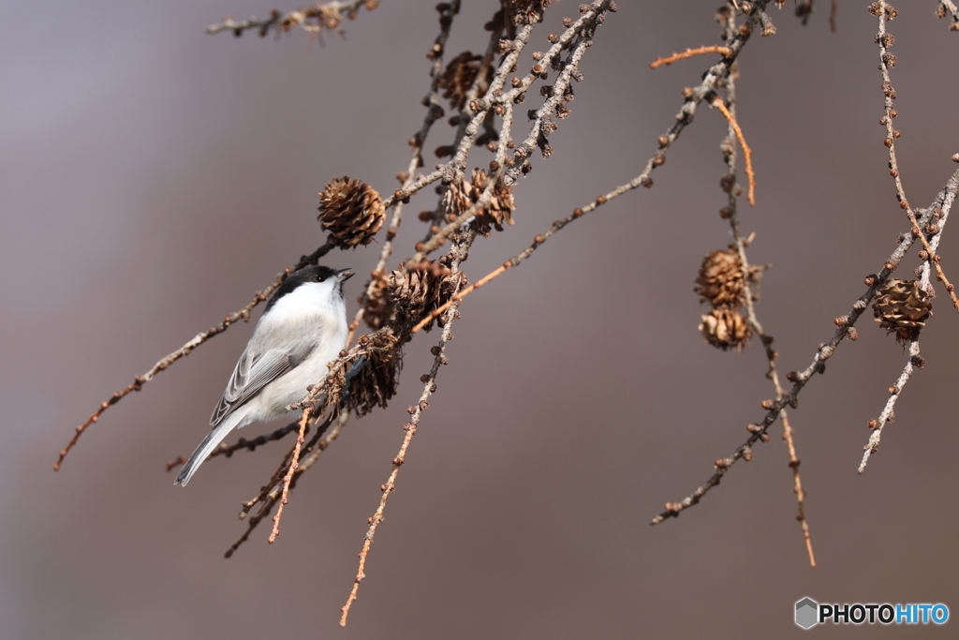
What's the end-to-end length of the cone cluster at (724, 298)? approx. 4.2 centimetres
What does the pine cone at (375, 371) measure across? approx. 2.6 centimetres
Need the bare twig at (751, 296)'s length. approx. 22.3 centimetres
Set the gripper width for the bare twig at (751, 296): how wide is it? approx. 0.3 centimetres
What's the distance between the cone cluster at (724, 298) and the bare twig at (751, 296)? approx. 1.3 centimetres
